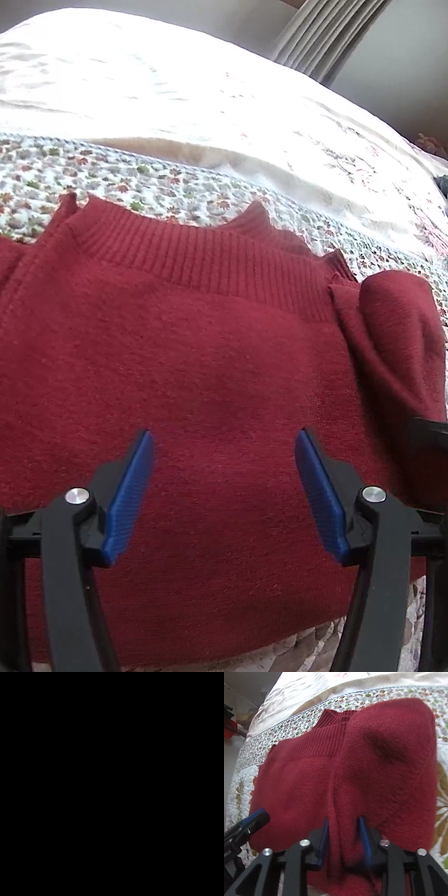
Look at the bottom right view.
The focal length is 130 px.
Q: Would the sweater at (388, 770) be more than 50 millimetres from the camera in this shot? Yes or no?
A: Yes.
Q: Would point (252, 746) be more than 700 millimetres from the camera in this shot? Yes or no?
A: No.
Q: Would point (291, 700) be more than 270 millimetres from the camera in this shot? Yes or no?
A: Yes.
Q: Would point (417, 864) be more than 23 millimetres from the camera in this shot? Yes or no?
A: Yes.
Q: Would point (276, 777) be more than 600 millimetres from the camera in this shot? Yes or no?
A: No.
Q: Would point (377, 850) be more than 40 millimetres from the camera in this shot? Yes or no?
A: Yes.
